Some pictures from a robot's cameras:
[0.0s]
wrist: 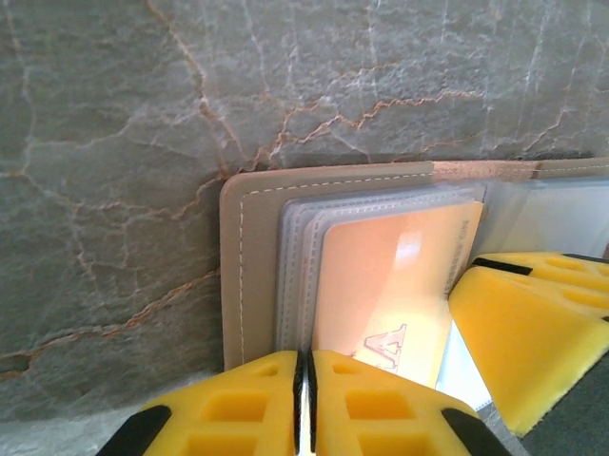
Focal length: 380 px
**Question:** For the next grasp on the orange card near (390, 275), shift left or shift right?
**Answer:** right

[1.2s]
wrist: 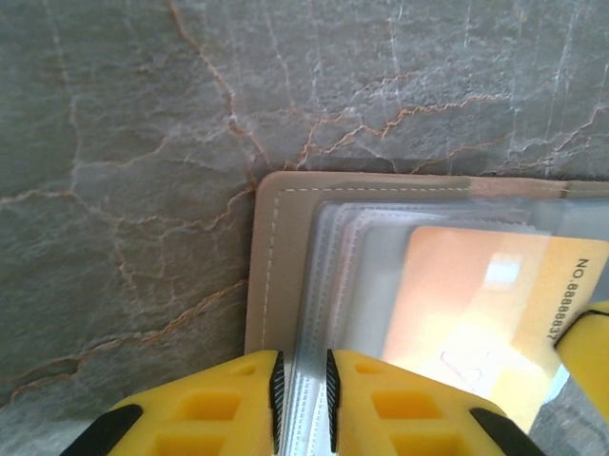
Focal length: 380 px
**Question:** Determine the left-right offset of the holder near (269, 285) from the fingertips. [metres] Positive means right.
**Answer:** -0.008

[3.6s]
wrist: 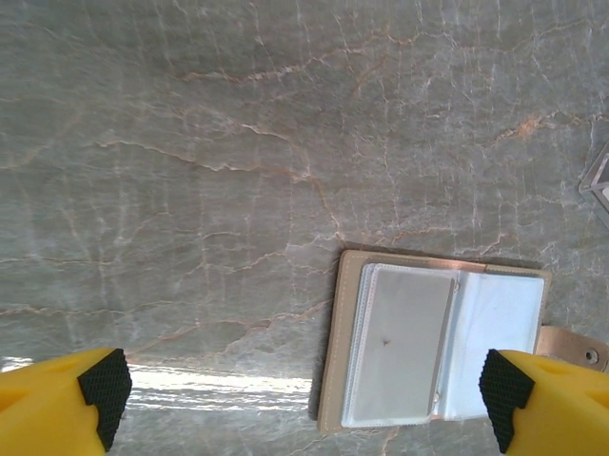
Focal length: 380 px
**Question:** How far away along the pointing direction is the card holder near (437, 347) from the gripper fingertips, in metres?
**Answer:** 0.101

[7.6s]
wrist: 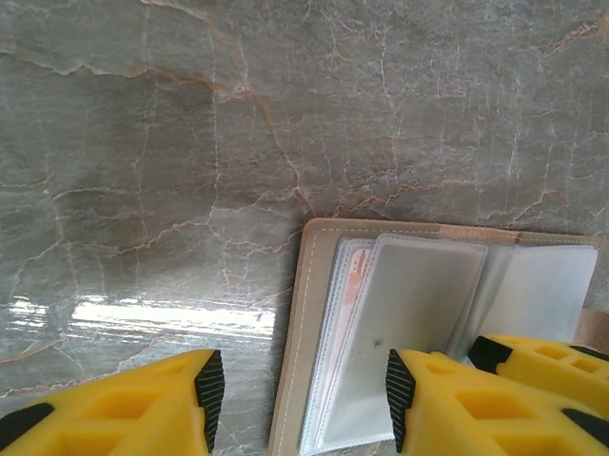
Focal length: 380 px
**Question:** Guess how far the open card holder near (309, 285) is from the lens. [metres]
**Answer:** 0.137

